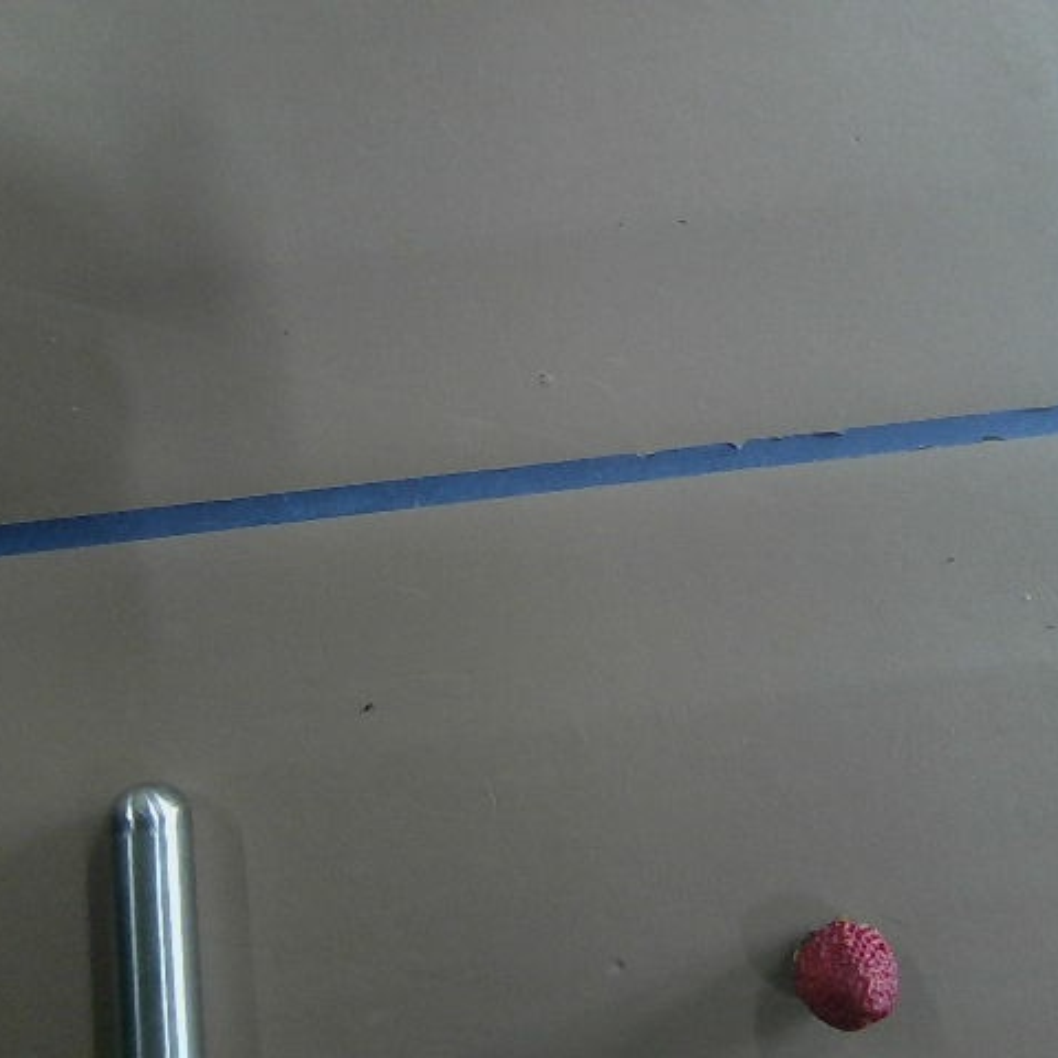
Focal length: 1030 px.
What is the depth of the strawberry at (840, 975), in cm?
30.5
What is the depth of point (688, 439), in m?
0.34
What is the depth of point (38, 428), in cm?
32.5
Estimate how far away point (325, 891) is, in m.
0.32
